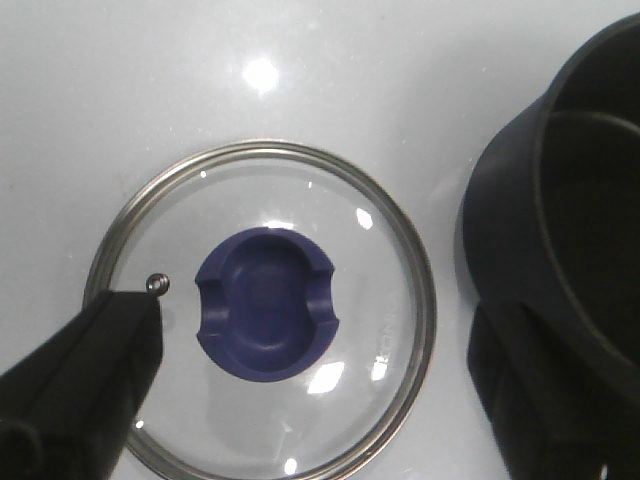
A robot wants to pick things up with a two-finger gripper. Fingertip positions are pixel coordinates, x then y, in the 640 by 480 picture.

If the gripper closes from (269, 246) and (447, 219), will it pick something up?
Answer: No

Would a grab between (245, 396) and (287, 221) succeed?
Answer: Yes

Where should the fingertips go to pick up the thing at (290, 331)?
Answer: [[179, 278], [353, 331]]

